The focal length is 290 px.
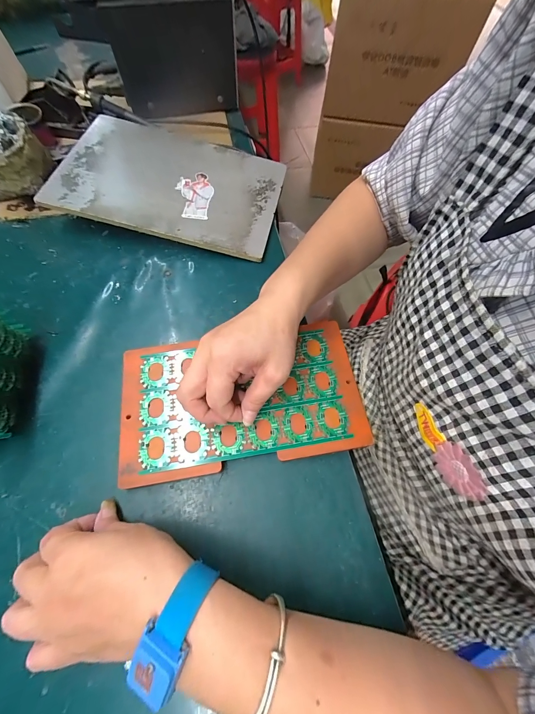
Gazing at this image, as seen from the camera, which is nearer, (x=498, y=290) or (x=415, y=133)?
(x=498, y=290)

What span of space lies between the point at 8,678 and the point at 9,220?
0.515 metres

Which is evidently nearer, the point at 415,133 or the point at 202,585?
the point at 202,585

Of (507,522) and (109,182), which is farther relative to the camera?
(109,182)

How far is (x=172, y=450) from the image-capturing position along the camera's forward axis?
0.880ft

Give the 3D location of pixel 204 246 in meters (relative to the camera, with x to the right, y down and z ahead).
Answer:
(-0.083, -0.146, 0.378)

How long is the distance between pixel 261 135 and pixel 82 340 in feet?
6.876

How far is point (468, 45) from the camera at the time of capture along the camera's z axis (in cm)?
109.8

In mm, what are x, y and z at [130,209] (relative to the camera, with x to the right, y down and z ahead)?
(-182, -197, 379)

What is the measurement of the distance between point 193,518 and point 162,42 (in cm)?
65.3

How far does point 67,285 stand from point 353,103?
1.492m

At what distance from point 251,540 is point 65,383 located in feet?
0.830

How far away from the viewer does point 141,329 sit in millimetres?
344

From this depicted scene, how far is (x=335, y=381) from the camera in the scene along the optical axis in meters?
0.298

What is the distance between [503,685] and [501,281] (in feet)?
0.807

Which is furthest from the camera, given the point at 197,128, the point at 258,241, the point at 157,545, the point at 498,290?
the point at 197,128

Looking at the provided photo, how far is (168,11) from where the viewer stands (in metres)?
0.410

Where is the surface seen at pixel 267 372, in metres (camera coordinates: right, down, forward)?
(0.000, 0.013, 0.238)

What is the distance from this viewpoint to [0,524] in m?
0.256

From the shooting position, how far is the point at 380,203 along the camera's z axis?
1.031ft

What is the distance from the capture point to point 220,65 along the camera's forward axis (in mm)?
496

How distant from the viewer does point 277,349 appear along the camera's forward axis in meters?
0.237

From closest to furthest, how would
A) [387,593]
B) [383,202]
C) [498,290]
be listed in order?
[498,290]
[387,593]
[383,202]
